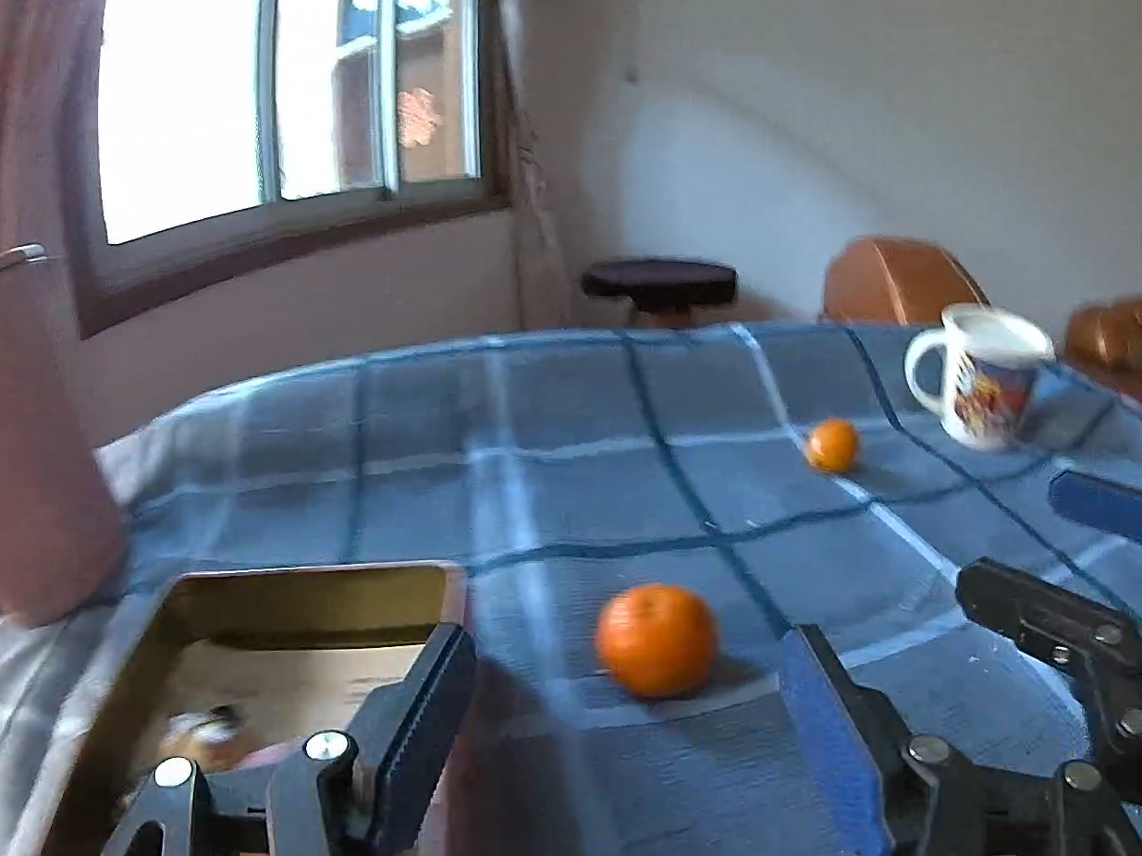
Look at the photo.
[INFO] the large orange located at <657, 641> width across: 4.8 cm
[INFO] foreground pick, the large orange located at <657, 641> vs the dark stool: the large orange
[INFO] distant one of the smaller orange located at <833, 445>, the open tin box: the smaller orange
